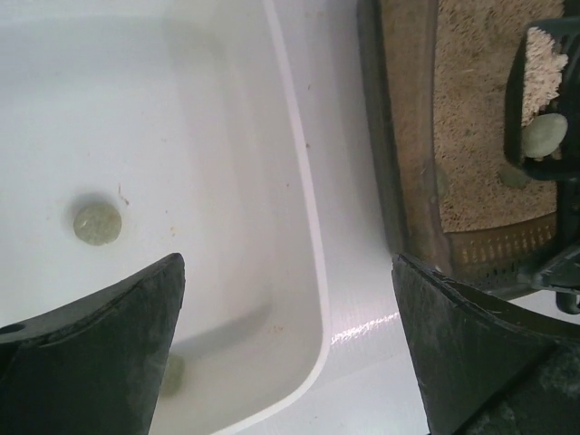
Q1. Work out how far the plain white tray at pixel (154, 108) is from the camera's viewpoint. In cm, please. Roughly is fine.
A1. 30 cm.

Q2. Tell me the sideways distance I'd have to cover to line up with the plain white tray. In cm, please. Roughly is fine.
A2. 11 cm to the left.

